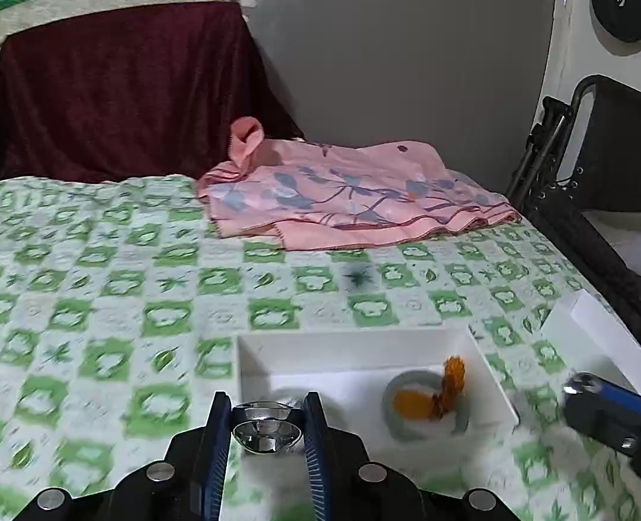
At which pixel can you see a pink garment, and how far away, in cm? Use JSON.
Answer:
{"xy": [355, 200], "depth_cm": 50.7}

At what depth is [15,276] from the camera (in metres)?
0.30

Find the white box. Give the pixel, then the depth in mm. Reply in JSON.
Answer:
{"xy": [492, 389], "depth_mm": 235}

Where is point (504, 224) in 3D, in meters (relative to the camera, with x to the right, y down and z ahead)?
(0.334, -0.074, 0.600)

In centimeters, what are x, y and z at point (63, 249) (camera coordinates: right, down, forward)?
(-29.6, -2.3, 35.0)

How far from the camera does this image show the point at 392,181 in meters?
0.62

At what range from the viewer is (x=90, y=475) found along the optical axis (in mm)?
162

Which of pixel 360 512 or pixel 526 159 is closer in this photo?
pixel 360 512

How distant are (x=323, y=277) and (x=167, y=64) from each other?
39.1 cm

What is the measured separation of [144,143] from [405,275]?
0.43 metres

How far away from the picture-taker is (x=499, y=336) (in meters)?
0.34

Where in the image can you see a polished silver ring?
(268, 434)

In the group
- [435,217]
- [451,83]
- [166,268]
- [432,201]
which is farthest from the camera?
[451,83]

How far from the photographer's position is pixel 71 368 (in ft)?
0.74

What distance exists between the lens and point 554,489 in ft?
0.66

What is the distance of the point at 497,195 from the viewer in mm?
654

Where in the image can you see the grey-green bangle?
[403, 413]

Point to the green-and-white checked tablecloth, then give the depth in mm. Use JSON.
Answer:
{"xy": [89, 324], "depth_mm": 266}

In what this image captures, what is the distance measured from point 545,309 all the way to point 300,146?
525 millimetres

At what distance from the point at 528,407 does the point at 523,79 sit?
86.3 cm

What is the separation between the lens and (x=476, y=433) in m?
0.20

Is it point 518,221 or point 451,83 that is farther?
point 451,83
